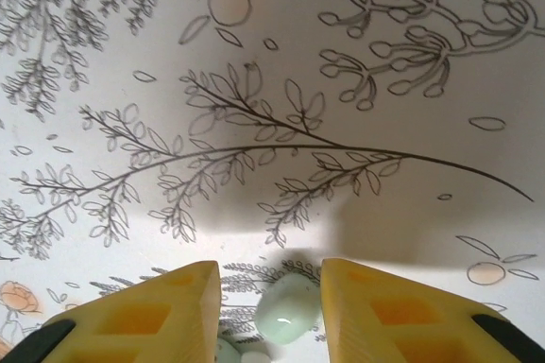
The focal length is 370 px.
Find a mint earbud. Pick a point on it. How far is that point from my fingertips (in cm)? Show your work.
Where the fingertips would meet: pixel (270, 276), depth ~ 9.3 cm
Mint earbud: pixel (289, 307), depth ~ 10.1 cm
Ahead = object depth - fingertip depth = 10.1 - 9.3 = 0.8 cm
Right of the fingertips ~ 0.5 cm
Down from the fingertips ~ 1.2 cm
Distance = sqrt(ahead**2 + right**2 + down**2) = sqrt(0.8**2 + 0.5**2 + 1.2**2) = 1.5 cm
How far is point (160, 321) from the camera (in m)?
0.071
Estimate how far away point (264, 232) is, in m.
0.102
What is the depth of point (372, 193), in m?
0.089
